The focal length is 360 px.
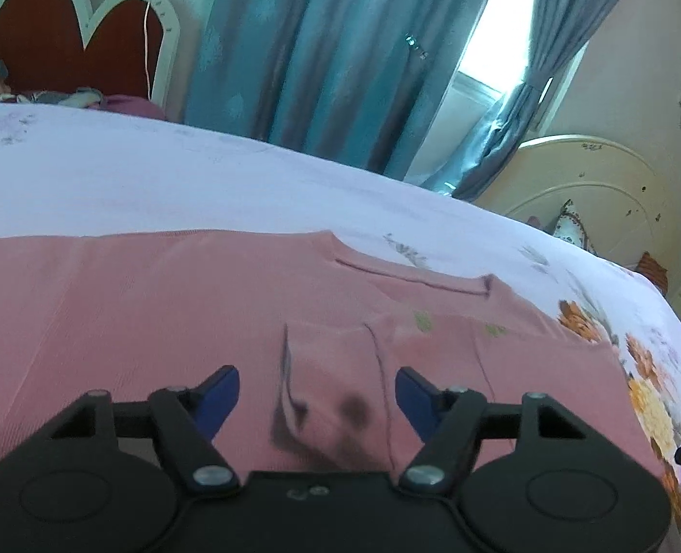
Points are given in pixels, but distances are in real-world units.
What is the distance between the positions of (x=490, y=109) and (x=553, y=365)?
3.961ft

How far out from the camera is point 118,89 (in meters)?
0.957

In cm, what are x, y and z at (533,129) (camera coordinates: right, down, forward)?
(79.7, -60.5, 122.0)

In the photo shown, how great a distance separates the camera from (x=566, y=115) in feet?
3.852

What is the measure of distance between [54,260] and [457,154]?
4.389ft

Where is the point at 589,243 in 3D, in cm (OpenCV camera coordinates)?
(113.9, -15.7, 133.1)

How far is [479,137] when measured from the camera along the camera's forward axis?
119.1cm

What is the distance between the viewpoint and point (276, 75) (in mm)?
1011

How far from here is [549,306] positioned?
36.7cm

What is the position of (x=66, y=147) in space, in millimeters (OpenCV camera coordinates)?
(-278, -136, 266)

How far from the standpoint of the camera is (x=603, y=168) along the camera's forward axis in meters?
1.238

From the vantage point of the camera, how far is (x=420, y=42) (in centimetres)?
94.5

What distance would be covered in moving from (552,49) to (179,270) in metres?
1.387

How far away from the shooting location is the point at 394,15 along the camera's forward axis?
2.954 ft

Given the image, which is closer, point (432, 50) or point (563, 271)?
point (563, 271)

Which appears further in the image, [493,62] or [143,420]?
[493,62]

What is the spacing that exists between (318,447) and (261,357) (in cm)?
5.6

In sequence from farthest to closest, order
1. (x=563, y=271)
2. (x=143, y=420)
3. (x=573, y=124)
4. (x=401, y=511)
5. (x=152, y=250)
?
1. (x=573, y=124)
2. (x=563, y=271)
3. (x=152, y=250)
4. (x=143, y=420)
5. (x=401, y=511)

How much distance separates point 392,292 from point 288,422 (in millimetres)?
141

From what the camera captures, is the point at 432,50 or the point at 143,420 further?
the point at 432,50

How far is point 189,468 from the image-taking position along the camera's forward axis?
0.057m

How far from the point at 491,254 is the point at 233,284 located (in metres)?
0.309

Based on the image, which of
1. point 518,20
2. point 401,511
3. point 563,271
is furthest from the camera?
point 518,20
